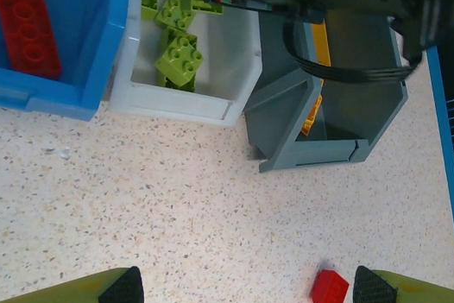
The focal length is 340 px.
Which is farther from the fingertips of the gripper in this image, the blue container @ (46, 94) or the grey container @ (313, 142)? The grey container
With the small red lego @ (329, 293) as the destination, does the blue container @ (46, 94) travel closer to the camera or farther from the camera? Farther
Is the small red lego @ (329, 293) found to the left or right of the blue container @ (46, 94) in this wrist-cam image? Right
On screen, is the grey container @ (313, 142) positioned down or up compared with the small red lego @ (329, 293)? Up
